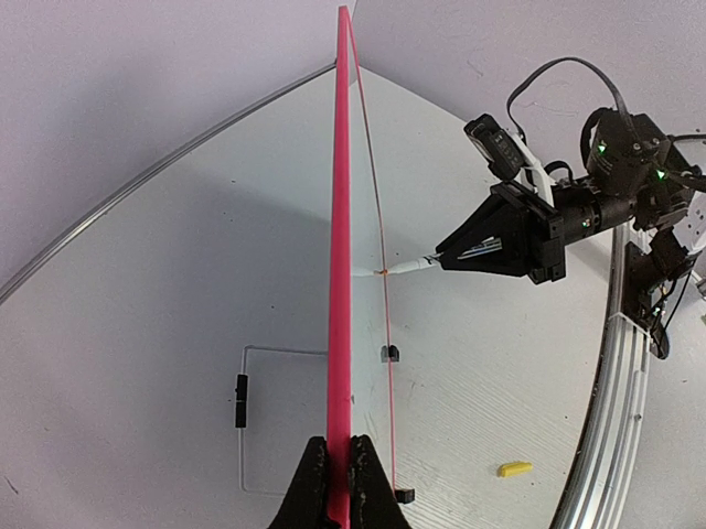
the spot at (257, 107)/the spot at (218, 175) farther from lens = the spot at (257, 107)
the spot at (413, 311) distance to camera = 45.6 centimeters
camera-to-spot at (560, 342) distance = 47.4 centimeters
distant one of the spot at (220, 450), the spot at (383, 373) = the spot at (383, 373)
measured depth of the spot at (153, 374) = 35.0 centimeters
